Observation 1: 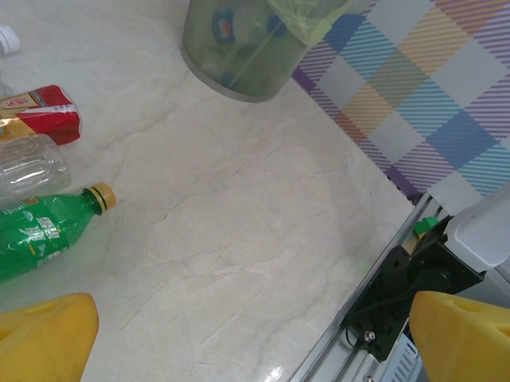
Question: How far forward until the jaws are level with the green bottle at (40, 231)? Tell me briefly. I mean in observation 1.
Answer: 157 millimeters forward.

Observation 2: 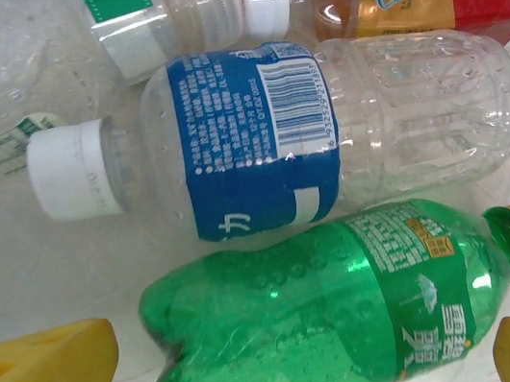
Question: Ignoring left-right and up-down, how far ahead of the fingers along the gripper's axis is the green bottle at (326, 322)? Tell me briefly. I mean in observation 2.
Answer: About 14 millimeters.

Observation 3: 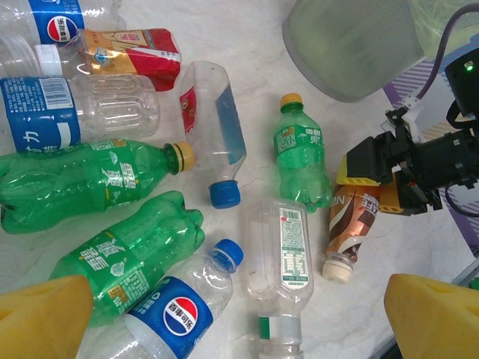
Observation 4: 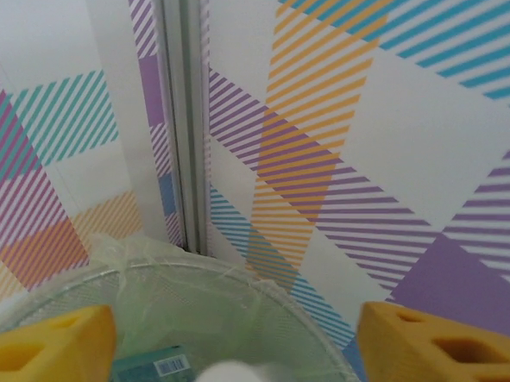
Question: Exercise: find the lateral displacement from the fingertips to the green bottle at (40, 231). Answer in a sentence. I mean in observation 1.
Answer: It comes to 180 millimeters left.

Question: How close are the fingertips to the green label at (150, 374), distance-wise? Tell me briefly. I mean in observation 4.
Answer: 247 millimeters from the fingertips.

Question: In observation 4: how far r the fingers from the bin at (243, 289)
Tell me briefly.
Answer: 160 millimeters, roughly.

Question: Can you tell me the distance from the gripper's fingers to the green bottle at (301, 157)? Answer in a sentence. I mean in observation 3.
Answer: Distance is 273 millimeters.

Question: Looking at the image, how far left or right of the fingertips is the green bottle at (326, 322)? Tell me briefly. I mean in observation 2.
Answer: Just about 7 millimeters right.

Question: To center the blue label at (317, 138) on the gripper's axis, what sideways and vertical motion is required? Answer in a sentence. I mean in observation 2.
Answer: It needs 4 millimeters right and 40 millimeters up.

